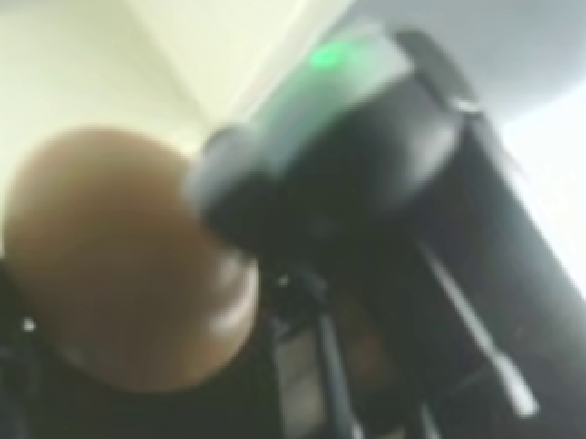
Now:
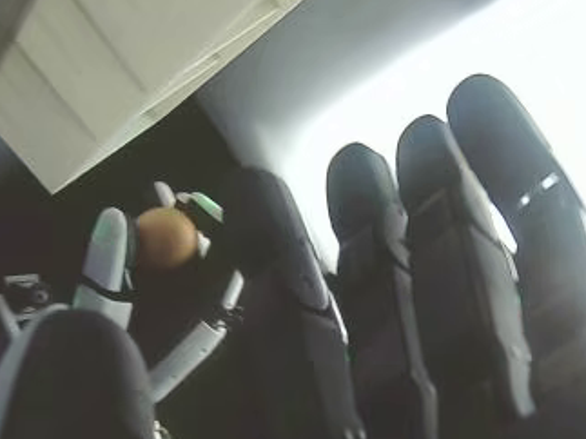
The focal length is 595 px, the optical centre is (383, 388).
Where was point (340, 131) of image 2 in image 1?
hidden
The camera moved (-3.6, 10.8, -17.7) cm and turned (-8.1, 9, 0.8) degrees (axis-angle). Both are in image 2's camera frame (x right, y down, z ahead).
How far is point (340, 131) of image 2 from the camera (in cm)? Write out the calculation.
In image 1: hidden, so can't triangulate
Depth ≈ 59.0 cm
